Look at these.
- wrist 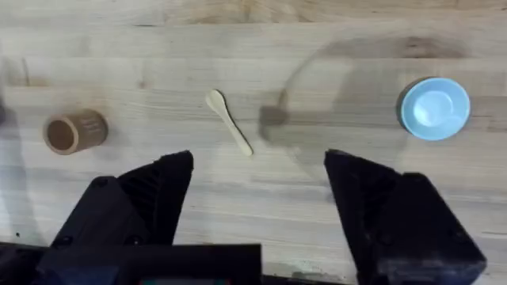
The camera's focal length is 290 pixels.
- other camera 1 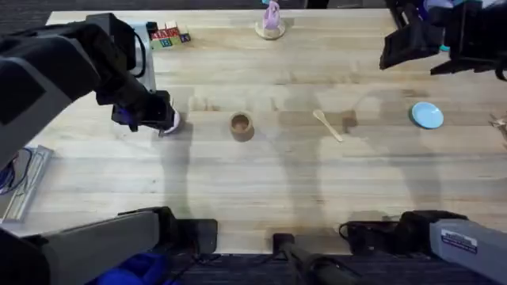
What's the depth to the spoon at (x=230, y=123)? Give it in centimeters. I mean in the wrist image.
42.0 cm from the camera.
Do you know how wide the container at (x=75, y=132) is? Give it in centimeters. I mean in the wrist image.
Looks like 5.5 cm.
